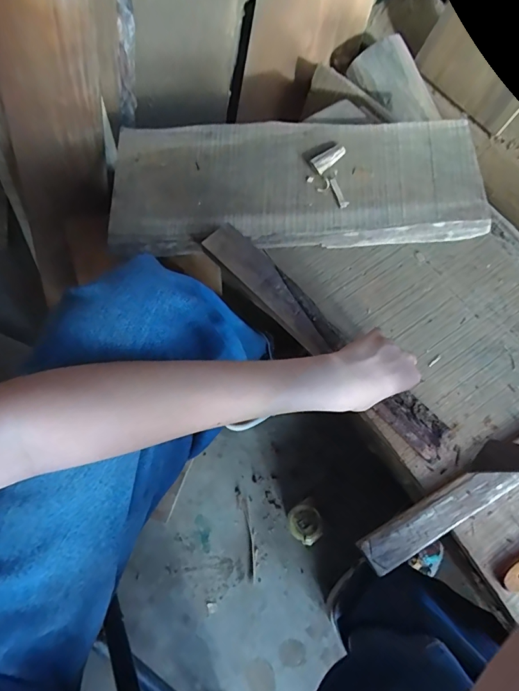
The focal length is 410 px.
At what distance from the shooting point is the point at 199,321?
358 millimetres

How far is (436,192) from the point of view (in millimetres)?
531

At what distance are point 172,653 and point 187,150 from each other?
796mm

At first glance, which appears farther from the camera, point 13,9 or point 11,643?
point 13,9

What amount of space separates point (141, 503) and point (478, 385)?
391 mm

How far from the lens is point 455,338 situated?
0.50m

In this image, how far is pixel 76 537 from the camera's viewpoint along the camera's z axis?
33.6cm

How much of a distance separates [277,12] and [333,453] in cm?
80.8

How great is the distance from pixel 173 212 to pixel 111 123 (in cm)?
25.3

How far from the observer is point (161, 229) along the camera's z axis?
53.4cm

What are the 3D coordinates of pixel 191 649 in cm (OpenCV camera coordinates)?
(-11.5, 51.1, 69.6)

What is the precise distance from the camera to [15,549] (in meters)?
0.32

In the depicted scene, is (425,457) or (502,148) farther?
(502,148)

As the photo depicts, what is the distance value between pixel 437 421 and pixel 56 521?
387 millimetres

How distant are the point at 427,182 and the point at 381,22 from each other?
478mm

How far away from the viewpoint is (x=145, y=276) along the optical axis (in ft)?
1.09

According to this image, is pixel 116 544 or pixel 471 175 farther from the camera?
pixel 471 175

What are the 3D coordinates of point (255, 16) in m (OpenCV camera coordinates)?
(-0.008, -0.599, 0.753)

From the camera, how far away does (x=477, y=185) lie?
53.2 centimetres

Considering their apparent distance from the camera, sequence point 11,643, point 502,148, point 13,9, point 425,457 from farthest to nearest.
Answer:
point 502,148 > point 13,9 > point 425,457 > point 11,643

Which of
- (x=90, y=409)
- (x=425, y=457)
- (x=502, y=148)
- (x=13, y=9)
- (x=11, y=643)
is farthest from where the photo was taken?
(x=502, y=148)

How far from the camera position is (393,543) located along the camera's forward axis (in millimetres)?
425

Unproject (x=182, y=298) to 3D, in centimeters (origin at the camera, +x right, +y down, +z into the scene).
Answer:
(-6.4, -3.9, 34.6)
